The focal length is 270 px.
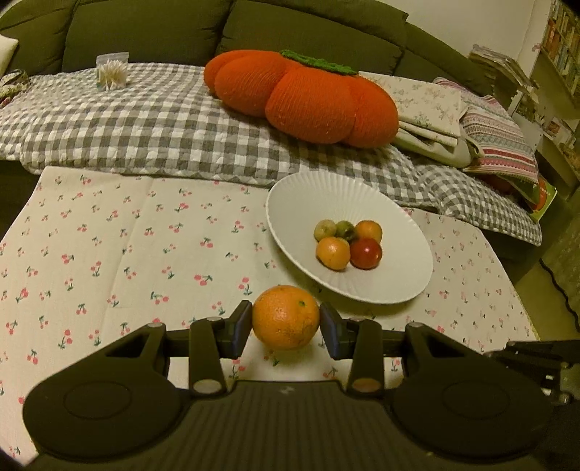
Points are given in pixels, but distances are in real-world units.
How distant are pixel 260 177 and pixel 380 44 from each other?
0.72 metres

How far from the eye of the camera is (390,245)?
0.33 m

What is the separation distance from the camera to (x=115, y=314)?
7.62 inches

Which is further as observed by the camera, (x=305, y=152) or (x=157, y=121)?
(x=305, y=152)

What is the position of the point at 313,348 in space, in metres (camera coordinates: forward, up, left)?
(0.224, -0.092, -0.024)

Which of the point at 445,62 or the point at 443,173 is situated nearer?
the point at 443,173

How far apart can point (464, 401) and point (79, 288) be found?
0.912ft

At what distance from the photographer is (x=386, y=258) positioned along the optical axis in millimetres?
314

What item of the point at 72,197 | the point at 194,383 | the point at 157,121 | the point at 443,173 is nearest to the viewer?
the point at 194,383

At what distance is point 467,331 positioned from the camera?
0.28 metres

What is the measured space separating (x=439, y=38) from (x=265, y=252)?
1289mm

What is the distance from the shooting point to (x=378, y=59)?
0.69m

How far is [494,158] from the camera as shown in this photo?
1.689 ft

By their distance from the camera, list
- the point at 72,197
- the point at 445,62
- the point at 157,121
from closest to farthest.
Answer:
the point at 72,197
the point at 157,121
the point at 445,62

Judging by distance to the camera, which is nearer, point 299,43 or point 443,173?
point 443,173

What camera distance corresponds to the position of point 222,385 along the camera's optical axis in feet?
0.21

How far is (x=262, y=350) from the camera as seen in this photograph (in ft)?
0.69

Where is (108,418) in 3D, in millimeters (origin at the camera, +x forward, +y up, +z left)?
(42, -40, 40)

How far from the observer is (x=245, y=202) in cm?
33.4

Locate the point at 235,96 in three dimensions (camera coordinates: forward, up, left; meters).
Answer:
(0.336, 0.207, 0.071)

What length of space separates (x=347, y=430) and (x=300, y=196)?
302 mm

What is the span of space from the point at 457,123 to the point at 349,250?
518 millimetres

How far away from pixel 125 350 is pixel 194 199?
0.882 ft
